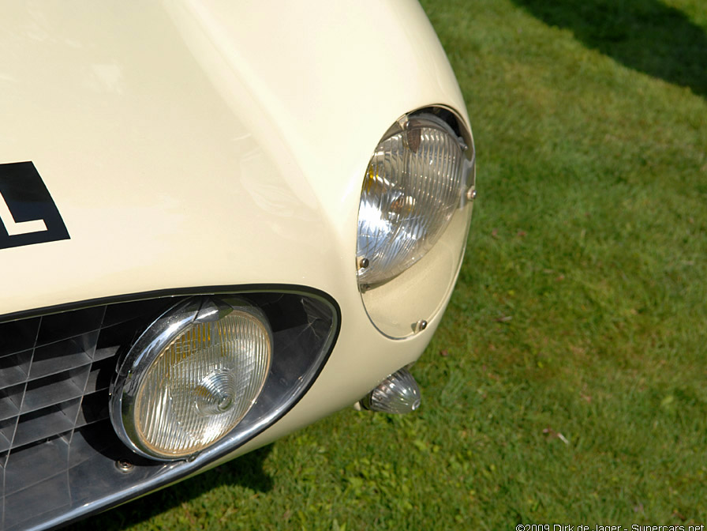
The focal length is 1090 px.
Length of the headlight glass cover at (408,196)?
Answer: 18.0 centimetres.
